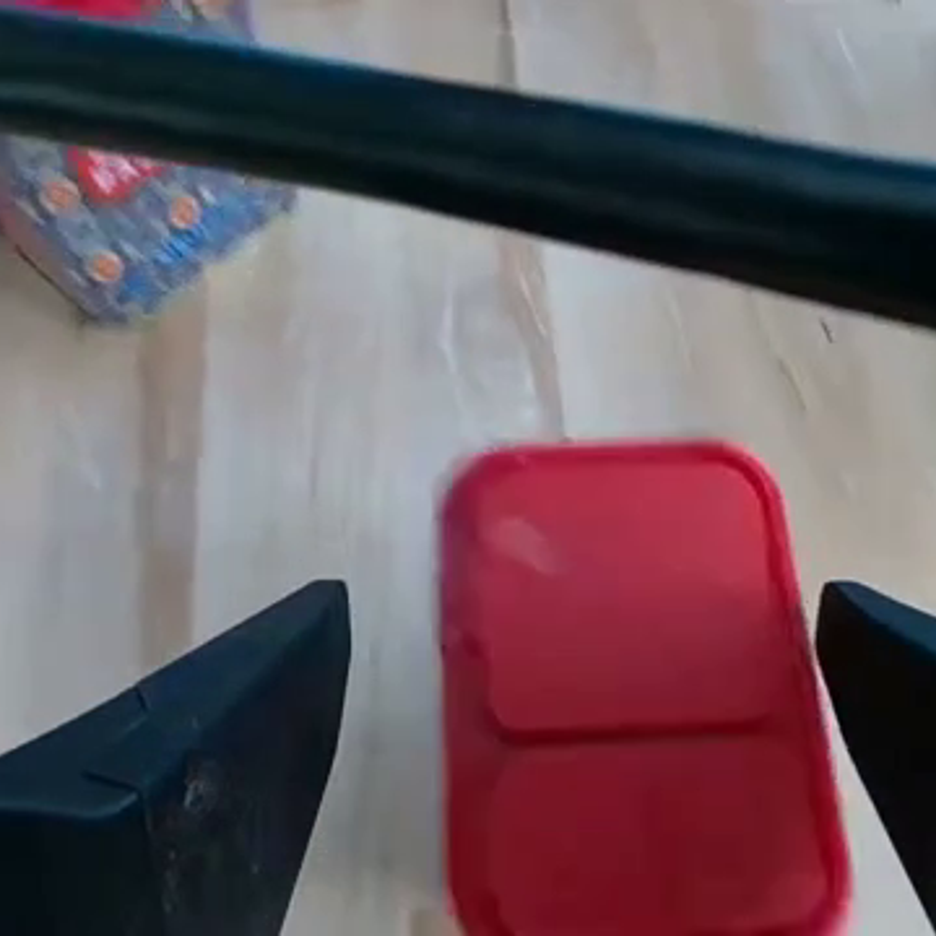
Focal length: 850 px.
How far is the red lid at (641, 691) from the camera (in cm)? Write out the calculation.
True size: about 4.5 cm
Edges: (446, 697), (816, 687)
Size in pixels = sqrt((816 - 446)^2 + (697 - 687)^2) = 370 px
Depth = focal length * true size / size in pixels = 850 * 4.5 / 370 = 10.3 cm
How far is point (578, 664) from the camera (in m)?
0.102
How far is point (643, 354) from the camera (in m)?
0.218
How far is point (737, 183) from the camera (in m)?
0.039
